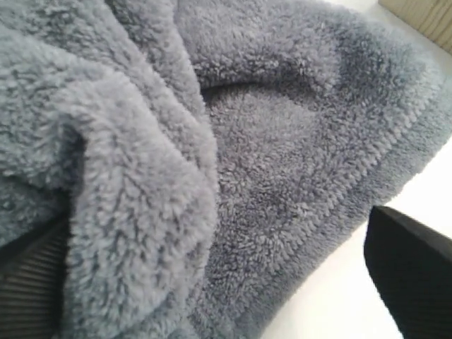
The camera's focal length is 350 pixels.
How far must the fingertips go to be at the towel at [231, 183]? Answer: 4.3 centimeters
